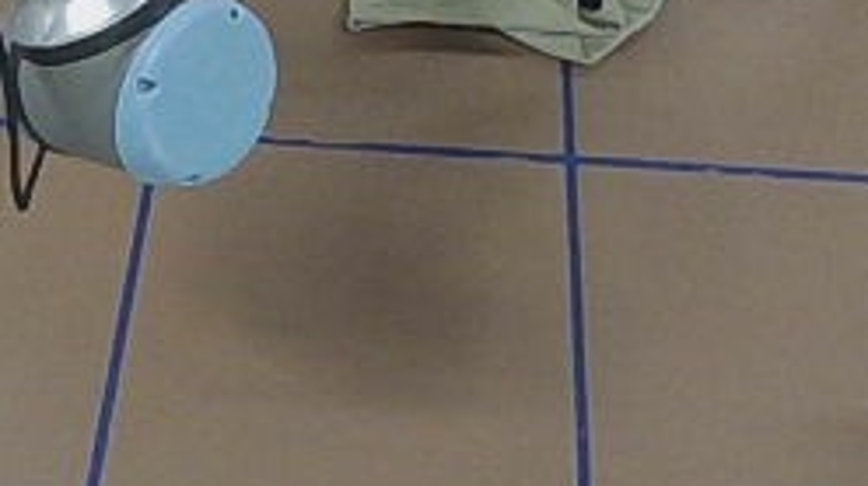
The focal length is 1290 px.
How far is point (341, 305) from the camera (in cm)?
114.7
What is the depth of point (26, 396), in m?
1.096
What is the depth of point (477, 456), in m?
1.067
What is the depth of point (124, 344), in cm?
112.4
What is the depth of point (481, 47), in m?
1.319
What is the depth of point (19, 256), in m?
1.173
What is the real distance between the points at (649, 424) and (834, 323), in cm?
20.2
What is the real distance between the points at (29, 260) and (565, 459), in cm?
50.4
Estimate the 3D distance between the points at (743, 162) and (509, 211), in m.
0.238
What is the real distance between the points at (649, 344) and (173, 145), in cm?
54.8
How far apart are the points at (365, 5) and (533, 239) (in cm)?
31.1
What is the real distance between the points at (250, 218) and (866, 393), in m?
0.559
